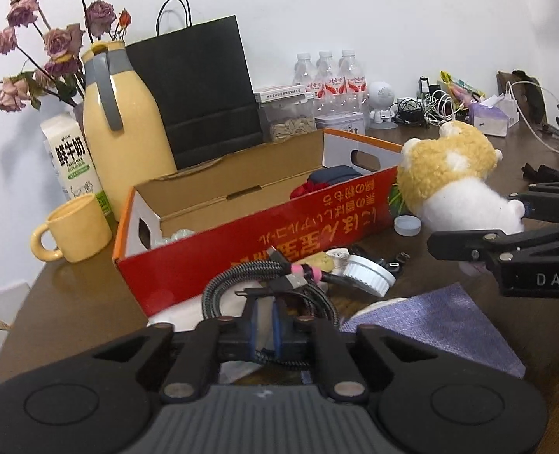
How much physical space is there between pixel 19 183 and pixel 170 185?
55.8 centimetres

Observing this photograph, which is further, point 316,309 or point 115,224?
point 115,224

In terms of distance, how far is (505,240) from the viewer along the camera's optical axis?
0.115 meters

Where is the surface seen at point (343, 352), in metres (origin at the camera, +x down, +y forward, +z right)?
(0.036, 0.077, 0.019)

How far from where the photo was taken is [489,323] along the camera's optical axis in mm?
156

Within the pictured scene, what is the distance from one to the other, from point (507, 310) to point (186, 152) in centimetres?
58.3

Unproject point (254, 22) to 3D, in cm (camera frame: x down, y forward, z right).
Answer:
(-49.8, 57.5, -5.4)

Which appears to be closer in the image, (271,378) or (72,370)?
(72,370)

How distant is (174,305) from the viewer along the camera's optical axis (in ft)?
0.768

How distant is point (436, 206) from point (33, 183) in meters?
0.853

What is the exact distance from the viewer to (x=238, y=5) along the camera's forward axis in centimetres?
54.4

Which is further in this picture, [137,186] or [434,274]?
[137,186]

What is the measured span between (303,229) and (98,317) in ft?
0.744

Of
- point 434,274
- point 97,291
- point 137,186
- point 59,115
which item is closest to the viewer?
point 434,274

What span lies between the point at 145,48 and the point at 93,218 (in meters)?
0.357

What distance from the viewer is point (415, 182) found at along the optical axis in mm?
188

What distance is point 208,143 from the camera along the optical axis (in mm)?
567

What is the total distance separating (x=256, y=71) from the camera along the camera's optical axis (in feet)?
2.084

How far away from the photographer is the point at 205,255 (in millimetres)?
224

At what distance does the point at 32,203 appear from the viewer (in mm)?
574

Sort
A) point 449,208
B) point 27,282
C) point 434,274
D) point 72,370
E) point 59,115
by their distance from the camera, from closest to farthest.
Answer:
point 72,370 → point 449,208 → point 434,274 → point 59,115 → point 27,282

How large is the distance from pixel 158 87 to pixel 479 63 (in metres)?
1.123

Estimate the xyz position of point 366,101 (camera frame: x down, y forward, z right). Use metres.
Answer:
(-0.328, 0.688, 0.231)
